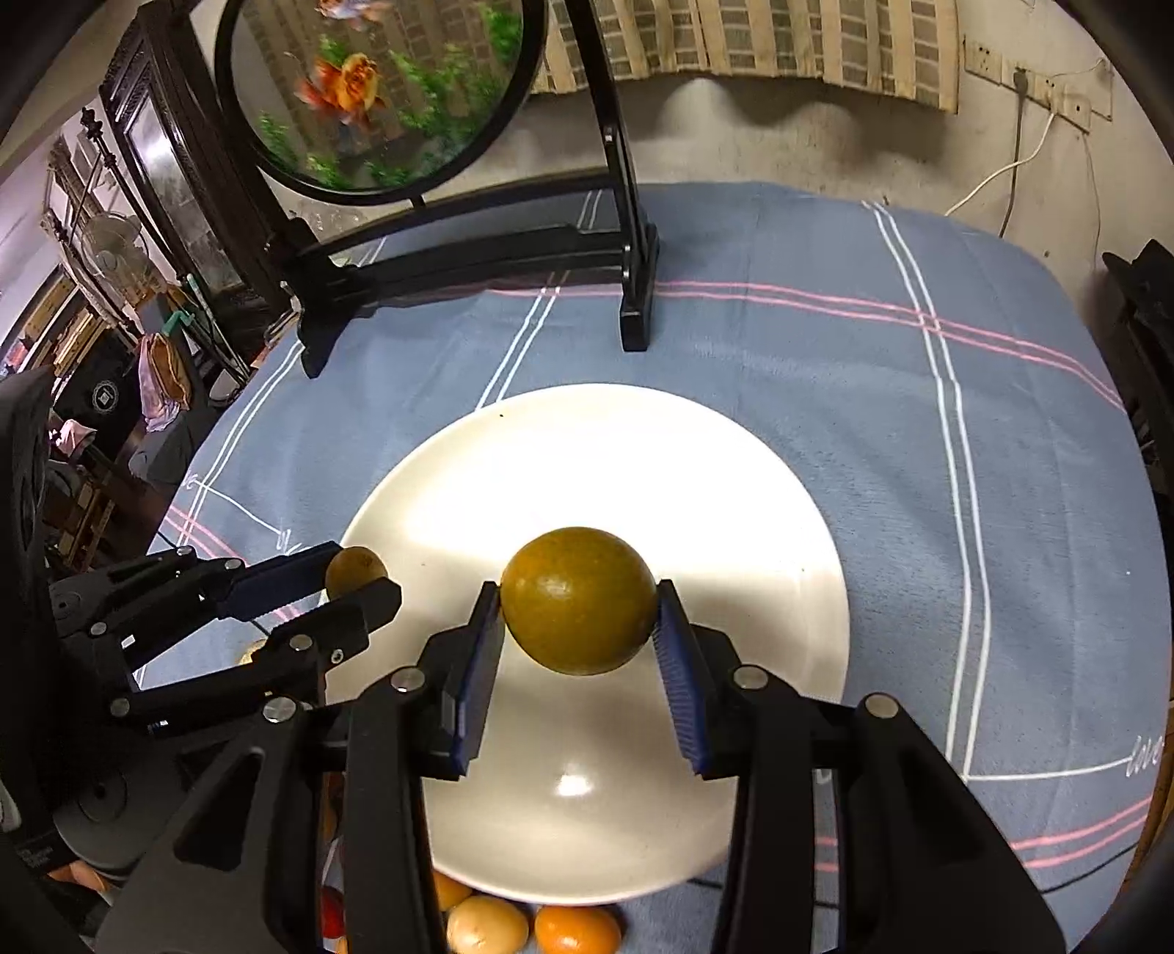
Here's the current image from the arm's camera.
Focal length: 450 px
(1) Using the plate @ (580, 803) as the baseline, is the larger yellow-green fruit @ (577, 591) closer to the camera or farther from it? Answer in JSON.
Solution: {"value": "closer"}
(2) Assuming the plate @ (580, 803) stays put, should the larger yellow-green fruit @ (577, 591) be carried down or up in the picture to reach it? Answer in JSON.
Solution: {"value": "down"}
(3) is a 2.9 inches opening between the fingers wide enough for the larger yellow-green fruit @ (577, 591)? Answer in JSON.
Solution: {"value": true}
